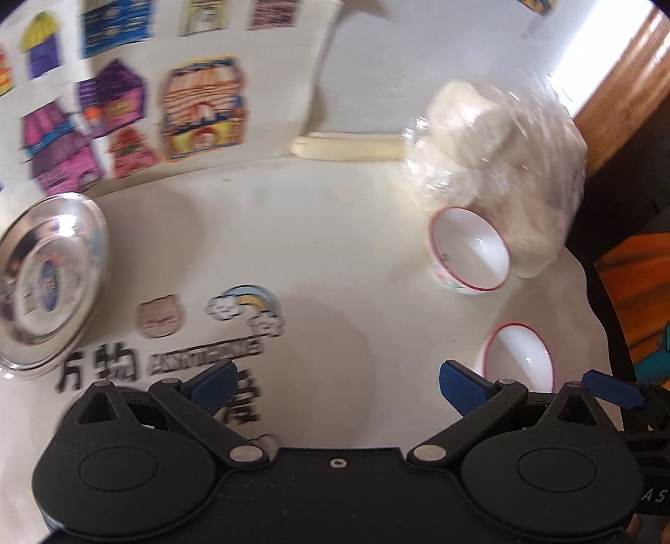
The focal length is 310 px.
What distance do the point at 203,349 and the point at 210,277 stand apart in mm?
59

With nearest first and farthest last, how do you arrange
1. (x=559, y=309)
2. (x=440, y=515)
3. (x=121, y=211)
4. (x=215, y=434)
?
(x=440, y=515) < (x=215, y=434) < (x=121, y=211) < (x=559, y=309)

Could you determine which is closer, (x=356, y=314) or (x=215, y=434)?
(x=215, y=434)

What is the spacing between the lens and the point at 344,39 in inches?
8.15

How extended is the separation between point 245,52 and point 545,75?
0.396m

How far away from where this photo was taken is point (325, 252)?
270 mm

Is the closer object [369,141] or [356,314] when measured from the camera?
[356,314]

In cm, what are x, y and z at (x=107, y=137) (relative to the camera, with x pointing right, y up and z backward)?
(-19.9, 13.0, -19.3)

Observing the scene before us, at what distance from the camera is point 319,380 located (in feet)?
0.732

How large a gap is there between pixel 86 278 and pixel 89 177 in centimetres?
10.8

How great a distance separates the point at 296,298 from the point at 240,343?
0.057 meters

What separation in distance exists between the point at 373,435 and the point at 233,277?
0.164 meters

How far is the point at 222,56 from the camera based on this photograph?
0.603 ft

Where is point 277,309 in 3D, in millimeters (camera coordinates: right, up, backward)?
(-47, -17, -239)

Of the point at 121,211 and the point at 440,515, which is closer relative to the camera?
the point at 440,515

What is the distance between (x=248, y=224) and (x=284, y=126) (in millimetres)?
105

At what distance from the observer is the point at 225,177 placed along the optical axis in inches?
10.78

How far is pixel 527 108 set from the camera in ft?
0.650

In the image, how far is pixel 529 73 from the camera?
28.5cm

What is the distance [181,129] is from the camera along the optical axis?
22.9 centimetres

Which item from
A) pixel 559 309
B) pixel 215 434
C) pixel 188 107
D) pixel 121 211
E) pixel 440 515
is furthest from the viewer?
pixel 559 309

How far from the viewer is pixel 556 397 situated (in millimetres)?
75

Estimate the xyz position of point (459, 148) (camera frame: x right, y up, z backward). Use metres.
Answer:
(0.104, 0.119, -0.235)
